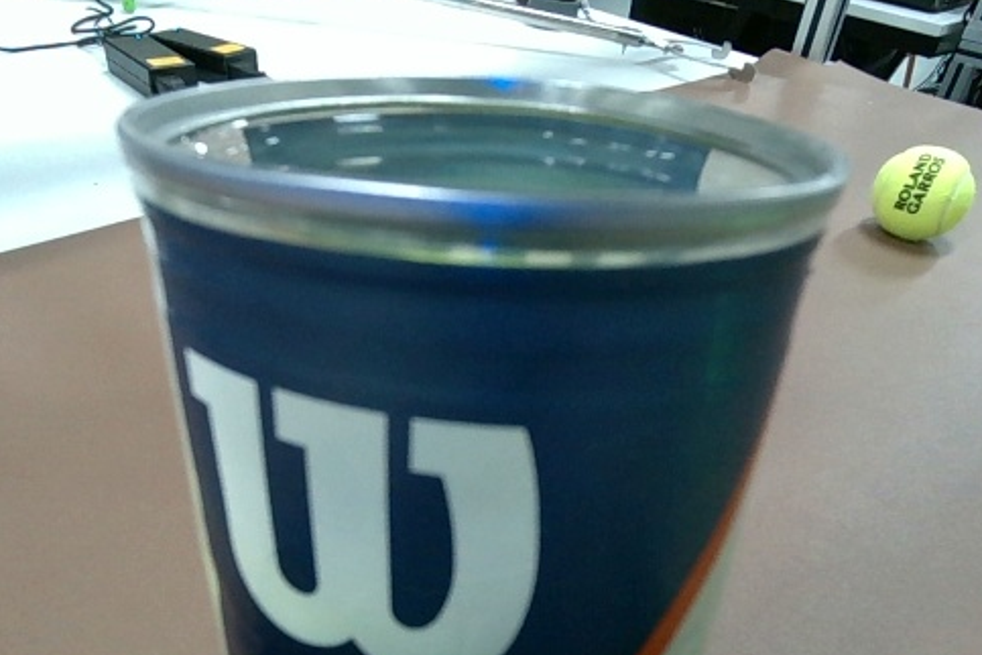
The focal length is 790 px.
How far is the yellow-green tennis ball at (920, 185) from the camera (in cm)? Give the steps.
Physical size: about 6.9 cm
Endpoints: (908, 149), (936, 234)
Size in pixels = sqrt((936 - 908)^2 + (234 - 149)^2) = 89 px
Depth = focal length * physical size / size in pixels = 790 * 6.9 / 89 = 61.2 cm
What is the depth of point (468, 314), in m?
0.068
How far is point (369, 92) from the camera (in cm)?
11.7
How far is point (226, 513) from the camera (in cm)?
8.7
